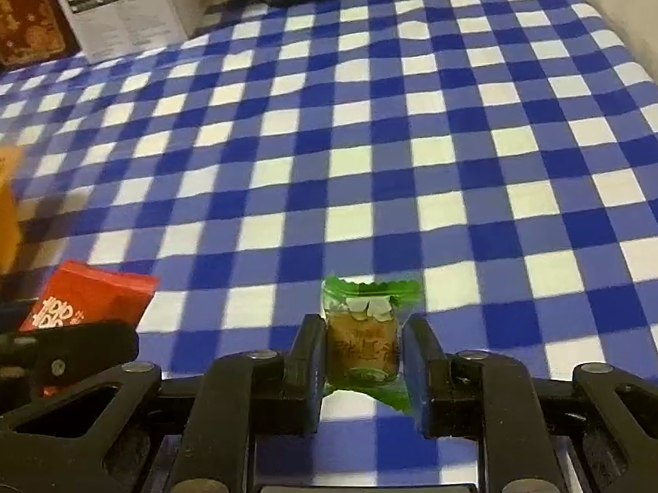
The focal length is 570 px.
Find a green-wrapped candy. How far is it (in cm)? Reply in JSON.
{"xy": [366, 329], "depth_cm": 14.4}
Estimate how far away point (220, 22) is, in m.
0.583
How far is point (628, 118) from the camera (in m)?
0.362
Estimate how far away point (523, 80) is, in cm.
41.3
